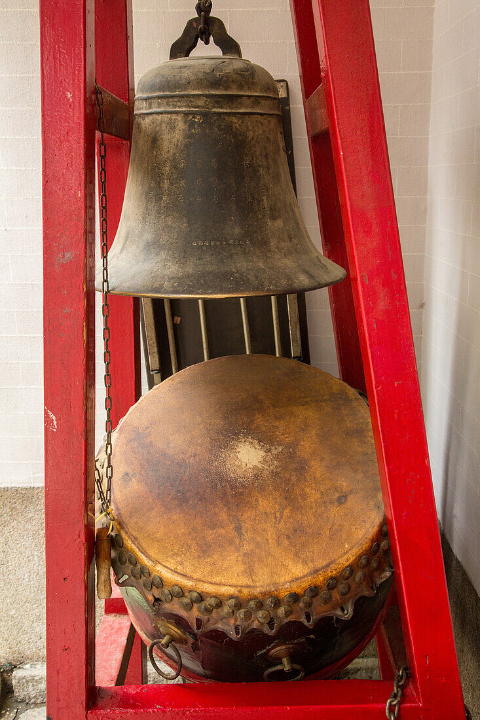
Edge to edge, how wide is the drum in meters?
approximately 0.54 m
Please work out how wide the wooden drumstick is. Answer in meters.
approximately 0.03 m
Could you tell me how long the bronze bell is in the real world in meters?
approximately 0.54 m
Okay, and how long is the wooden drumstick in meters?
approximately 0.14 m
